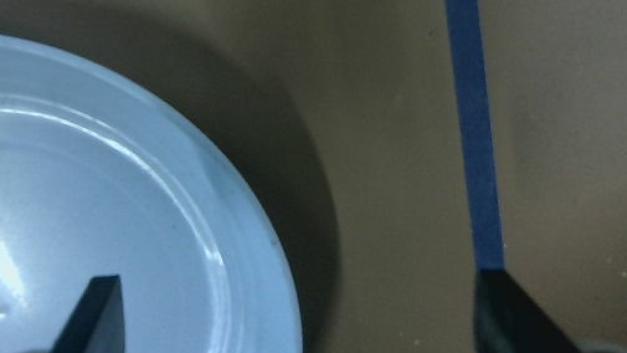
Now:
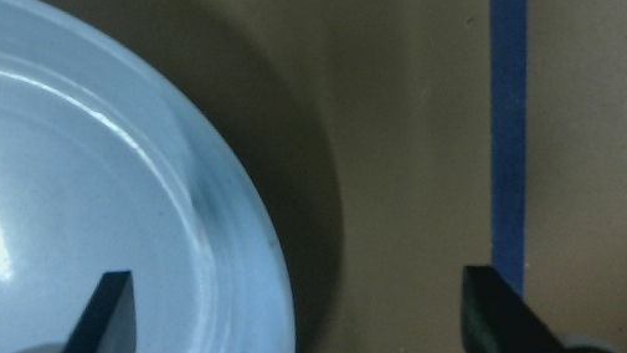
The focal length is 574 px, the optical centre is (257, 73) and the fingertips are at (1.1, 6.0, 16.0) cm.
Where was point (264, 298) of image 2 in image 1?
[271, 295]
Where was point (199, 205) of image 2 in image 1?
[207, 217]
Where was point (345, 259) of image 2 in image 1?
[341, 253]
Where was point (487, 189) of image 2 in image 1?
[462, 180]
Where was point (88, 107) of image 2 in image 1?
[103, 136]
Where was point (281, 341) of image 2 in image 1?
[289, 333]
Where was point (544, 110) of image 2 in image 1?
[504, 105]
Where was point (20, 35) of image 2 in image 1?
[41, 79]
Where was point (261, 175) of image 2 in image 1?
[260, 183]
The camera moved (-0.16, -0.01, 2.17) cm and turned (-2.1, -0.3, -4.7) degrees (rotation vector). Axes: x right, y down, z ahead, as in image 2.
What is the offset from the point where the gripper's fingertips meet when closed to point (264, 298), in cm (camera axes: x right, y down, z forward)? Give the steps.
Same point in image 1: (271, 295)
Lens distortion: small
Corrected for the turn = (271, 295) rotated by (2.1, 0.3, 4.7) degrees = (257, 272)
Parallax in y = 272 - 298 = -26 px
Pixels from centre = 272 - 73 = 199 px
Depth = (focal length × move down - pixels from centre × move ahead) / parallax = (574 × (-0.01) - 199 × 2.17) / (-26) = (-5.74 - 431.83) / (-26) = -437.57 / (-26) = 16.8 cm
Right of the camera = (x - centre x) × depth / focal length = (264 - 257) × 16.8 / 574 = 0.2 cm
Down from the camera = (y - centre y) × depth / focal length = (298 - 73) × 16.8 / 574 = 6.6 cm
Offset = (right, down, depth) - fingertips = (0.2, 6.6, 16.8) - (1.1, 6.0, 16.0) = (-0.9, 0.6, 0.8) cm
Between the fingers? maybe
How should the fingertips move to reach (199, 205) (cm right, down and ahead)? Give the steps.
Same point in image 1: (207, 217)
Lens distortion: small
Corrected for the turn = (207, 217) rotated by (2.1, 0.3, 4.7) degrees = (200, 190)
Parallax in y = 190 - 205 = -15 px
Pixels from centre = 190 - 73 = 117 px
Depth = (focal length × move down - pixels from centre × move ahead) / parallax = (574 × (-0.01) - 117 × 2.17) / (-15) = (-5.74 - 253.89) / (-15) = -259.63 / (-15) = 17.3 cm
Right of the camera = (x - centre x) × depth / focal length = (199 - 257) × 17.3 / 574 = -1.7 cm
Down from the camera = (y - centre y) × depth / focal length = (205 - 73) × 17.3 / 574 = 4.0 cm
Offset = (right, down, depth) - fingertips = (-1.7, 4.0, 17.3) - (1.1, 6.0, 16.0) = (-2.8, -2.0, 1.3) cm
Between the fingers? no
